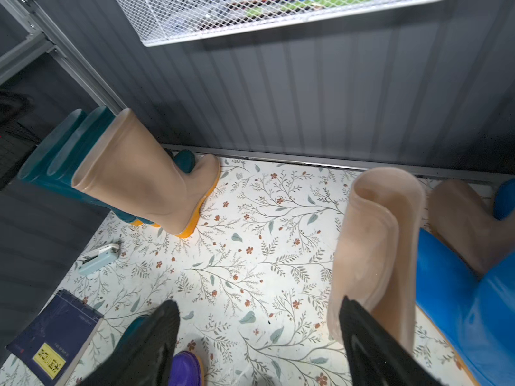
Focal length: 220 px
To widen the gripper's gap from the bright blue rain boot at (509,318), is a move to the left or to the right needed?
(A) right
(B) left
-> (B) left
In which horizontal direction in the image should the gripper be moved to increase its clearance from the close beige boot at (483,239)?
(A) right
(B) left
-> (B) left
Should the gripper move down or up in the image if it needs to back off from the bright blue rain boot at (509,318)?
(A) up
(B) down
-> (A) up
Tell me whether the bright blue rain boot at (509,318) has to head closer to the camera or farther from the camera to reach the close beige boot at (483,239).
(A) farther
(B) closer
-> (A) farther
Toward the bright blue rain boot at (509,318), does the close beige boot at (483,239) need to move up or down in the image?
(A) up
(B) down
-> (B) down
